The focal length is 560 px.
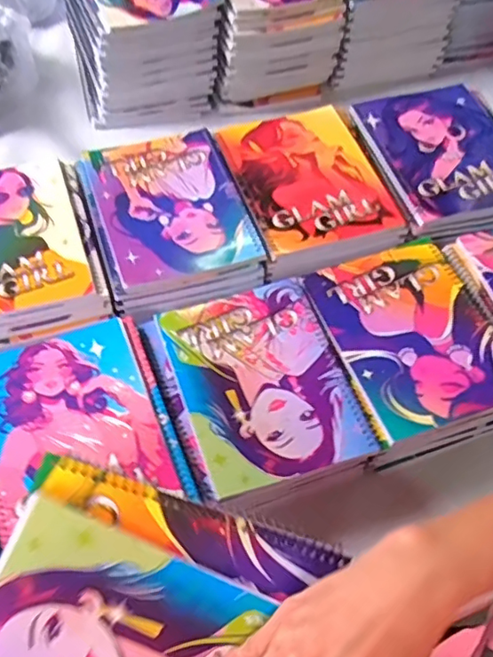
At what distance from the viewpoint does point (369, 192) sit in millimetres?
643

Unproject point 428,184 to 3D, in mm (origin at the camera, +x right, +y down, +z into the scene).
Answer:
(190, -139, 654)

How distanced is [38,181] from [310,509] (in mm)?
446

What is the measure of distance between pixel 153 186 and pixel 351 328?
264mm

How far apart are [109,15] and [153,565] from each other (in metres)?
0.676

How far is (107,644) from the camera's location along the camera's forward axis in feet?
0.920

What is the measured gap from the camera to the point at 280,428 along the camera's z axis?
480 millimetres

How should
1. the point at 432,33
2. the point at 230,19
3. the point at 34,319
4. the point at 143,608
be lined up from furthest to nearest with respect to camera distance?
the point at 432,33 → the point at 230,19 → the point at 34,319 → the point at 143,608

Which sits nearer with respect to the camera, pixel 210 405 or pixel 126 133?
pixel 210 405

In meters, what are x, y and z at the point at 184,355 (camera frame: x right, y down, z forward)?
(-0.059, 0.032, 0.520)

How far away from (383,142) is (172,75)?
0.948 ft

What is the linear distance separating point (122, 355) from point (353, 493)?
0.838 feet

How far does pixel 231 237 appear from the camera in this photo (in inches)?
23.57

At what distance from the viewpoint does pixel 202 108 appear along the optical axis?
83.2 cm

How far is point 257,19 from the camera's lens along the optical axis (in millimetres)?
773

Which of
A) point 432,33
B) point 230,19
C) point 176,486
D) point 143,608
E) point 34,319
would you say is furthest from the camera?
point 432,33

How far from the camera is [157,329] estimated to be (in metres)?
0.536

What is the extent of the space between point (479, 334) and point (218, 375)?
0.246 meters

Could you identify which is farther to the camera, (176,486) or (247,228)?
(247,228)

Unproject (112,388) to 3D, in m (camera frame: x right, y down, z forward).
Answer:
(-0.119, 0.058, 0.484)

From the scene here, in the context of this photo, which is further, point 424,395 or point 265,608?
point 424,395

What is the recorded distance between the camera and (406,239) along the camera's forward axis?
2.094 ft

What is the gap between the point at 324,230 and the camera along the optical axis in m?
0.613
